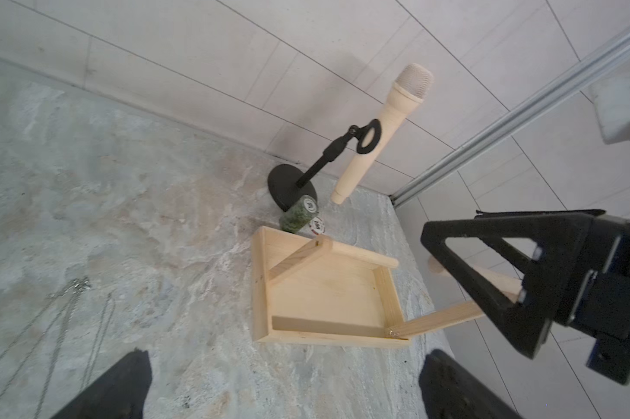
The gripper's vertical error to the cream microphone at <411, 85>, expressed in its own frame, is 4 centimeters up.
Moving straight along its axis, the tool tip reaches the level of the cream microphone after 35 centimeters.
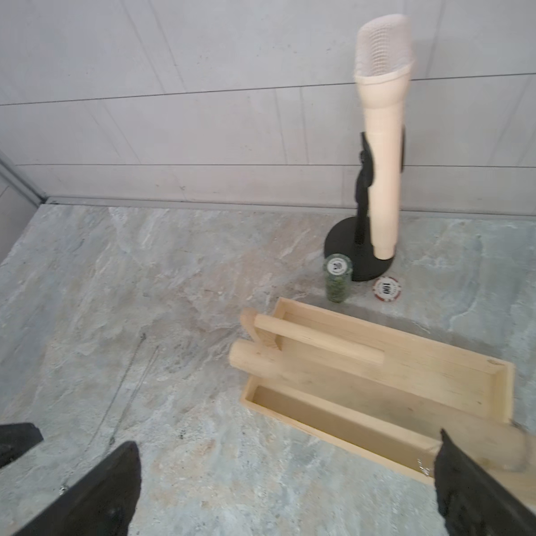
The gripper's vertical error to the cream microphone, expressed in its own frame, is 13 centimeters up.
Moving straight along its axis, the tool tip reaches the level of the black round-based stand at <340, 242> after 41 centimeters.
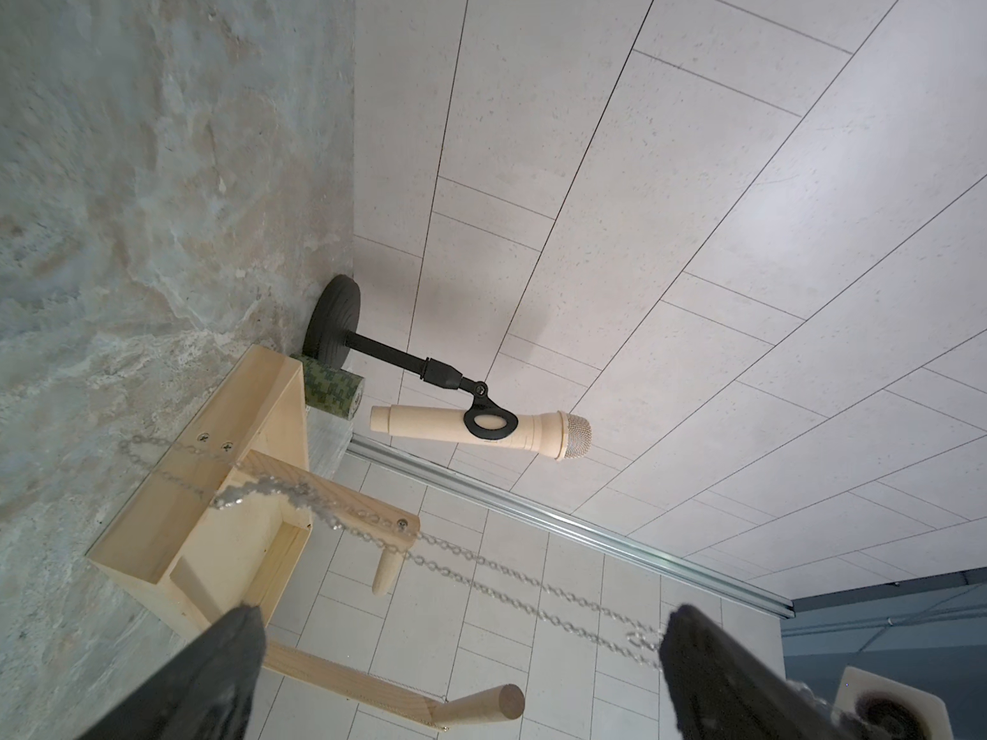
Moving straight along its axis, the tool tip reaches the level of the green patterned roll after 26 centimeters.
